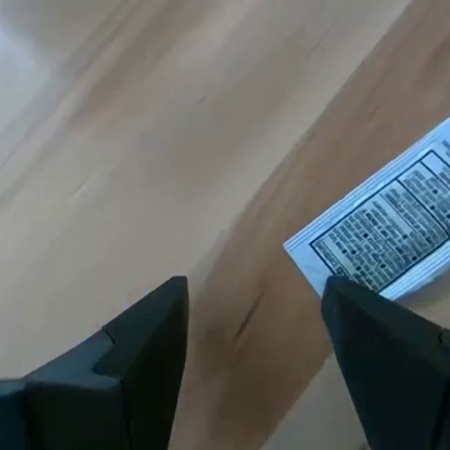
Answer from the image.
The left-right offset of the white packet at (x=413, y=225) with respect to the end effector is 3.8 centimetres to the right.
